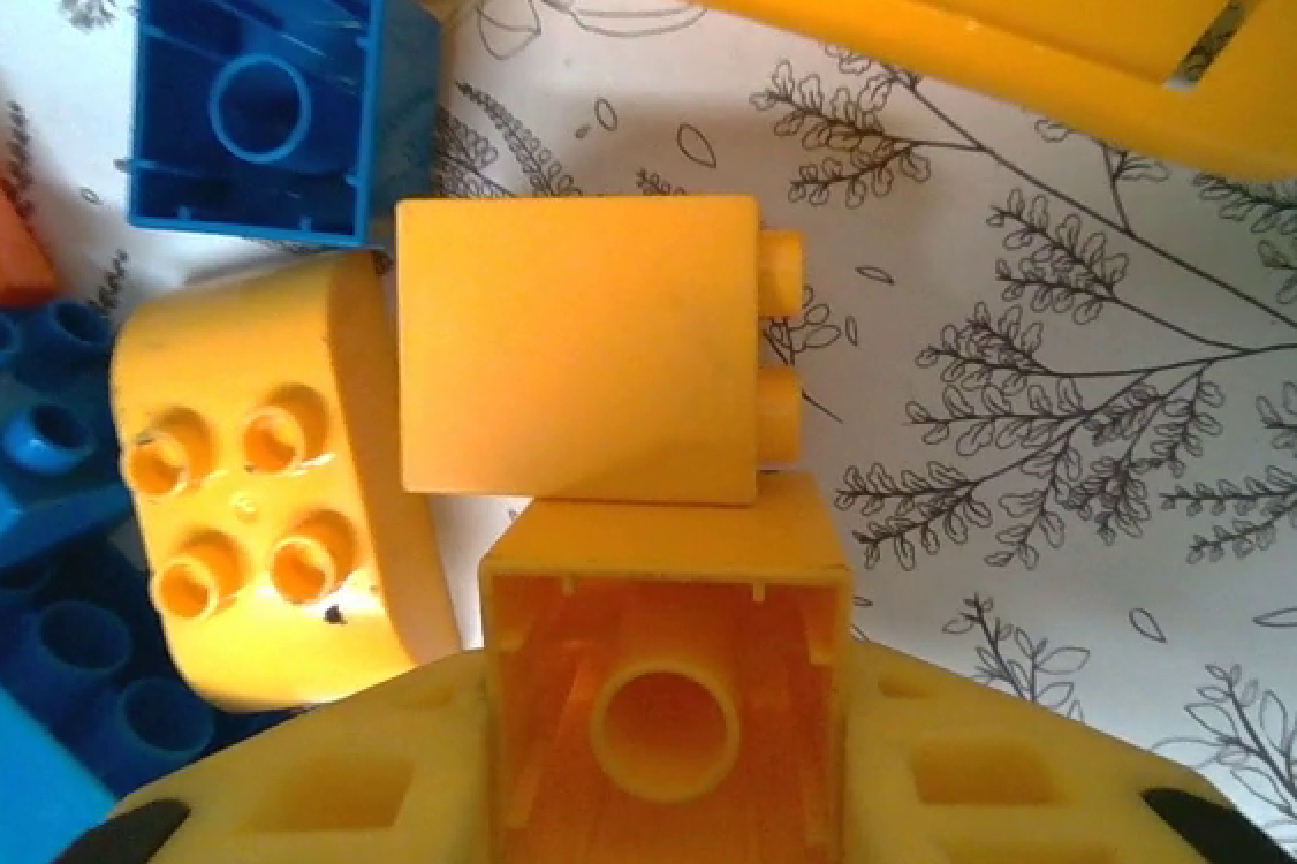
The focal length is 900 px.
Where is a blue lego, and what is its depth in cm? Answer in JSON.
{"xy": [286, 84], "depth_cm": 11.1}
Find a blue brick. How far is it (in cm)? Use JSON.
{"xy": [51, 706], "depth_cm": 11.6}
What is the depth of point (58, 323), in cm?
12.4
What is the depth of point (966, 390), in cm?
11.9
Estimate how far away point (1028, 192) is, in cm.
11.6
